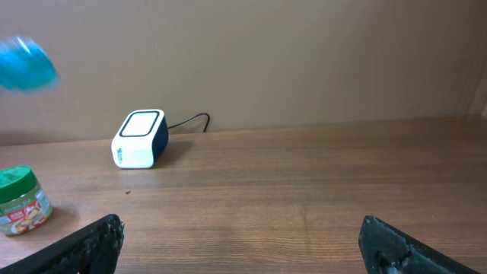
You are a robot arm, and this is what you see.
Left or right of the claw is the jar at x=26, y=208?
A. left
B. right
A. left
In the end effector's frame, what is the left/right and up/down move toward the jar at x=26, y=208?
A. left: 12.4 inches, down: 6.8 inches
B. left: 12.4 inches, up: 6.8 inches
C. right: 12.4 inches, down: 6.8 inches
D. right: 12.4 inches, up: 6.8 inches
A. left: 12.4 inches, down: 6.8 inches
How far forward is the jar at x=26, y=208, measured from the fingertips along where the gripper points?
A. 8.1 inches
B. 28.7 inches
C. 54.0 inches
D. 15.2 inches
A. 8.1 inches
